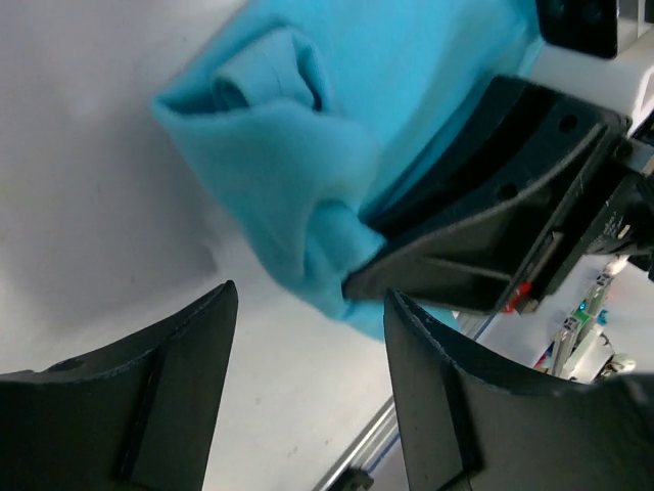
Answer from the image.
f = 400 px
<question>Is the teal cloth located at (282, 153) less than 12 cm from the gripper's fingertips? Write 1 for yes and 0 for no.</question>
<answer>1</answer>
